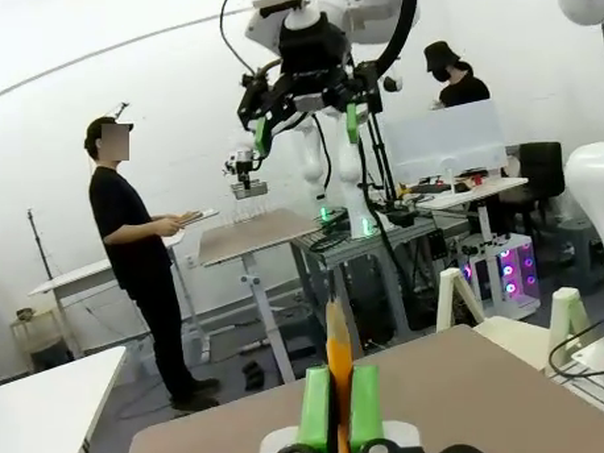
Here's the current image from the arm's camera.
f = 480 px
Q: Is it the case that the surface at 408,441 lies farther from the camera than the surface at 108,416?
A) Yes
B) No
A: B
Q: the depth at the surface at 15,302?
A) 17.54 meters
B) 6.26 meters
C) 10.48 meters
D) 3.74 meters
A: D
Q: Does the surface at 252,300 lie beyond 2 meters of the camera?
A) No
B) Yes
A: B
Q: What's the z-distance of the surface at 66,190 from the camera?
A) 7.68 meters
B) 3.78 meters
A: B
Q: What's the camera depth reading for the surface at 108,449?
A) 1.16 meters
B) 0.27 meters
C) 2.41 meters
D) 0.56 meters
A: C
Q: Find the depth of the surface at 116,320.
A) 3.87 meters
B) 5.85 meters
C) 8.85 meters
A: A
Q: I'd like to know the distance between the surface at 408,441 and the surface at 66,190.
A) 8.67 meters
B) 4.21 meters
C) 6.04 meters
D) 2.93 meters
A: B
